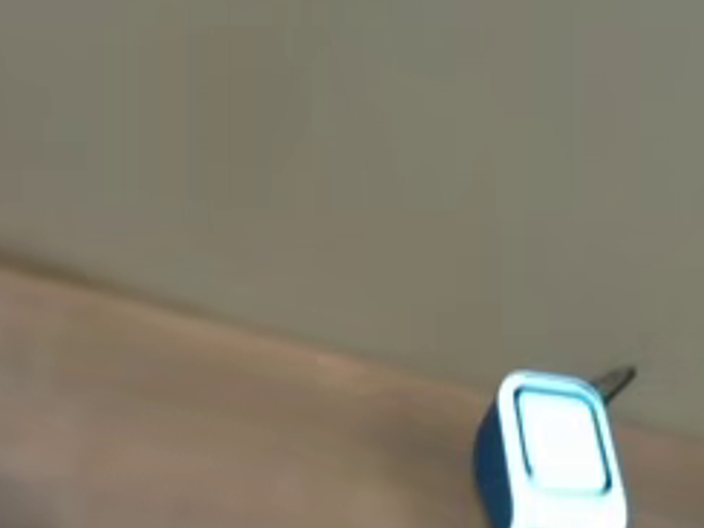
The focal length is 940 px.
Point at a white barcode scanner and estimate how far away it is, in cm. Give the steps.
Position in the image: (549, 477)
Opposite edges: (476, 473), (620, 479)
Size in the image = sqrt((620 - 476)**2 + (479 - 473)**2) = 144 px
True size ~ 10.0 cm
Distance from the camera = focal length * true size / size in the image = 940 * 10.0 / 144 = 65.3 cm
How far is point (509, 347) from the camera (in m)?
0.789
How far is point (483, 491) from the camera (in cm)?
66.3
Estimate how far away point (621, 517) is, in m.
0.631
